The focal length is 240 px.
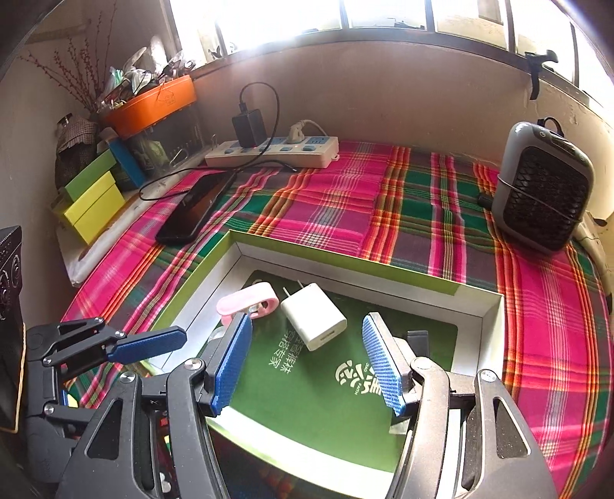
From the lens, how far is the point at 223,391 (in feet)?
0.232

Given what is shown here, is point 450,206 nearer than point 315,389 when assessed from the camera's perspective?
No

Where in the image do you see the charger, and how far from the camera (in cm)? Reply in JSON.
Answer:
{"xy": [313, 314], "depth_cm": 15.9}

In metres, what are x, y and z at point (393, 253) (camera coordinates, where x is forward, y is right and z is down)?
(0.211, 0.082, -0.004)

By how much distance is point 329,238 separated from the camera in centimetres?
23.4

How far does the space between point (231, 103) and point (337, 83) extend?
0.250m

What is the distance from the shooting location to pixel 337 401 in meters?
0.134

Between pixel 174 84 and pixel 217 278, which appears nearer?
pixel 217 278

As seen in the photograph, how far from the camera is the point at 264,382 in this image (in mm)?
150

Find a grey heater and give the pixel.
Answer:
(541, 188)

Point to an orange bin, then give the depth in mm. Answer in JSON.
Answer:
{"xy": [150, 105], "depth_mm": 333}

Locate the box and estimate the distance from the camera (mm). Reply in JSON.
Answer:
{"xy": [345, 264], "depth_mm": 176}

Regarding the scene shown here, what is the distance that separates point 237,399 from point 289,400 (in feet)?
0.125

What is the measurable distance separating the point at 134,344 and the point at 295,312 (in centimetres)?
11.4

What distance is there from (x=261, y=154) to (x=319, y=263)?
0.823 ft

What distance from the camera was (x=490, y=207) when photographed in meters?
0.226

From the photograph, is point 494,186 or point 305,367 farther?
point 494,186

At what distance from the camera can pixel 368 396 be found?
0.436ft

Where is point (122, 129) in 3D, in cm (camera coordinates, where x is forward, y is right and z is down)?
(35.1, -41.1, -28.7)

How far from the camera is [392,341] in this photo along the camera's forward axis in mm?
90

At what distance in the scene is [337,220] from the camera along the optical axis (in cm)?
25.1

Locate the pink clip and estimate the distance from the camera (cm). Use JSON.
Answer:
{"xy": [245, 301], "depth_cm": 17.2}
